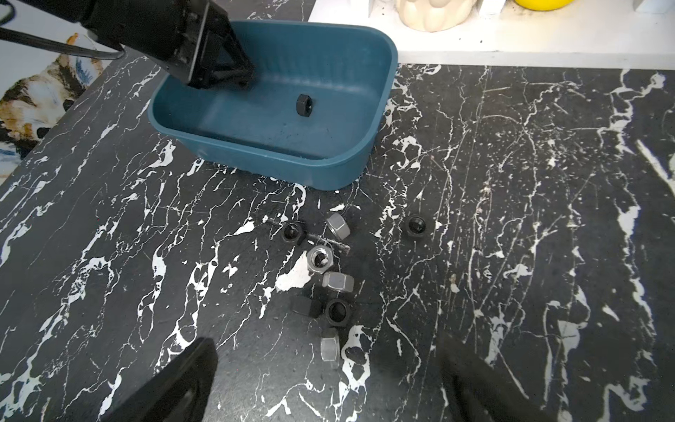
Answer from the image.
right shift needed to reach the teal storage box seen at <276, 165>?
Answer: Nope.
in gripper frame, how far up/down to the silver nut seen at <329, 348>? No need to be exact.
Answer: 0.07 metres down.
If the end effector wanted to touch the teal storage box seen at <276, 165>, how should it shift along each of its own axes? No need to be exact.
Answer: 0.05 metres left, 0.03 metres up and 0.14 metres forward.
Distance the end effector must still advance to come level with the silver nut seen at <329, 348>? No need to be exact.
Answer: 0.05 metres.
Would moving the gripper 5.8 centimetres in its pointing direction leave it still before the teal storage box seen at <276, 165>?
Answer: Yep.
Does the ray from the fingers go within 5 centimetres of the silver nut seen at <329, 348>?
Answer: Nope.
